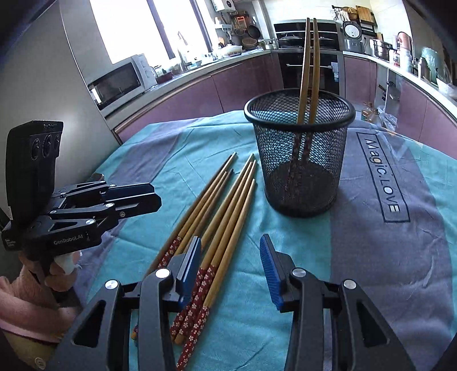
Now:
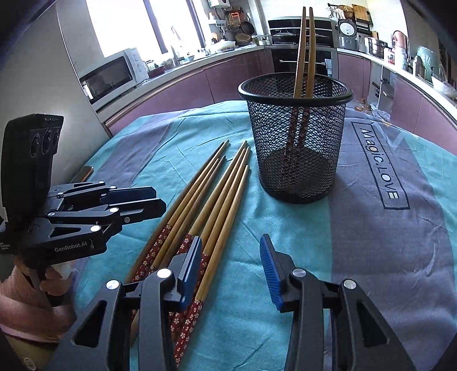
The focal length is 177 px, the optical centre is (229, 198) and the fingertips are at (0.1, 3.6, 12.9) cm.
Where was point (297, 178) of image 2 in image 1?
[300, 194]
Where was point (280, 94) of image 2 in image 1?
[285, 113]
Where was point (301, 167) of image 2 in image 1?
[304, 183]
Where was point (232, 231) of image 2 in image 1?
[238, 244]
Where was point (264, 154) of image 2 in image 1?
[269, 172]
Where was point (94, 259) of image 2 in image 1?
[106, 265]
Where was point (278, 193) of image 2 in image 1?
[282, 208]
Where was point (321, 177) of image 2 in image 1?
[323, 192]
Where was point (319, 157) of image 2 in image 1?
[322, 172]
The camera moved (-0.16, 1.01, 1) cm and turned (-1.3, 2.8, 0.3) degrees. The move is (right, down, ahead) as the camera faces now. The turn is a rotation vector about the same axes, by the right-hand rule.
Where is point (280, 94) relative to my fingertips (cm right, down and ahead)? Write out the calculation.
Match in image 1: (285, 113)
Lens distortion: too large to triangulate
Depth ~ 14.4 cm
Right of the camera ~ 5.0 cm
Down from the camera ~ -10.1 cm
From the fingertips = (right, down, depth) - fingertips = (5.0, -10.1, 14.4) - (0.1, 3.6, 12.9) = (4.9, -13.7, 1.5) cm
Is that point where the fingertips would close? no
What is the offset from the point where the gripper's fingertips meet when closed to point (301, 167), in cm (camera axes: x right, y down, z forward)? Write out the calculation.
Match in image 1: (304, 183)
Lens distortion: too large to triangulate
Depth ~ 12.7 cm
Right of the camera ~ 5.6 cm
Down from the camera ~ -2.4 cm
From the fingertips = (right, down, depth) - fingertips = (5.6, -2.4, 12.7) - (0.1, 3.6, 12.9) = (5.5, -6.0, -0.2) cm
Is that point where the fingertips would close? no
